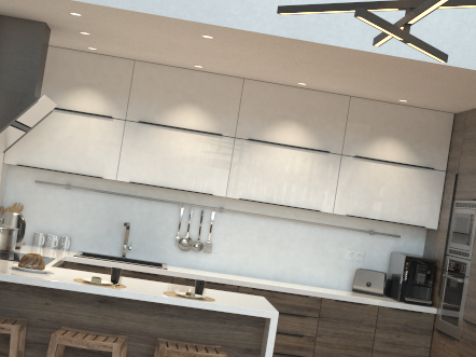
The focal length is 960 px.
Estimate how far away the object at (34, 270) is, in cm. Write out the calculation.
Endpoints: (10, 267), (53, 273)
True size ~ 25.5 cm
Size in pixels = sqrt((53 - 10)**2 + (273 - 267)**2) = 43 px
Distance = focal length * true size / size in pixels = 960 * 25.5 / 43 = 569.3 cm
